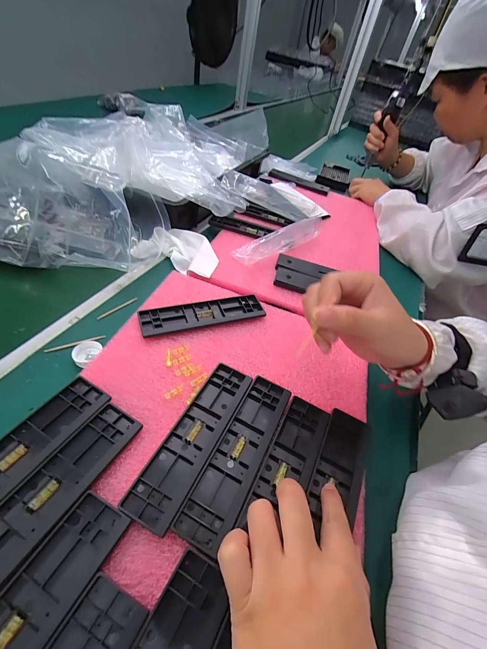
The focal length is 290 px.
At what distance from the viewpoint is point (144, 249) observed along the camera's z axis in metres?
0.506

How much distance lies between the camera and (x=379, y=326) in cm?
24.5

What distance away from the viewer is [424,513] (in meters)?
0.216

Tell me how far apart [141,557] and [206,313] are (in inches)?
9.84

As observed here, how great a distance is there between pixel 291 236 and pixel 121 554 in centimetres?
49.3

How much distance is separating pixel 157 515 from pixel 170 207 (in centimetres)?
42.3

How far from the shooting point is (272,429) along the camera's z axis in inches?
11.30

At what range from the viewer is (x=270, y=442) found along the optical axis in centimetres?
27.8

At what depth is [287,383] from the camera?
334mm

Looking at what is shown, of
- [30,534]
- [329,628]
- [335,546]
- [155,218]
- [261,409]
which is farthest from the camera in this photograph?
[155,218]

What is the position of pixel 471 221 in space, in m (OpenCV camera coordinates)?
(0.400, -0.182, 0.518)

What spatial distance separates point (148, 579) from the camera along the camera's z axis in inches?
7.95

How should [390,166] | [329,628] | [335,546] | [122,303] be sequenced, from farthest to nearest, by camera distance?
[390,166] > [122,303] > [335,546] > [329,628]

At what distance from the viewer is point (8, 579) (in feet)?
0.616

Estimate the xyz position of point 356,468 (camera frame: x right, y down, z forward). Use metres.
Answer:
(0.105, 0.133, 0.272)

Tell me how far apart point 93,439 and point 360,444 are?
247mm

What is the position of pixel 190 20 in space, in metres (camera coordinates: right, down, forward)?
(-0.298, -1.721, 1.664)

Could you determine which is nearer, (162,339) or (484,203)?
(162,339)

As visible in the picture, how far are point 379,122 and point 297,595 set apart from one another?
0.951 metres

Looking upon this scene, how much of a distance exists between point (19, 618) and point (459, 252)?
0.701 m

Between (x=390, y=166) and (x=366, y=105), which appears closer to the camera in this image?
(x=390, y=166)

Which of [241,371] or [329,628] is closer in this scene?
[329,628]

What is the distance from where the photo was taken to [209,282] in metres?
0.435
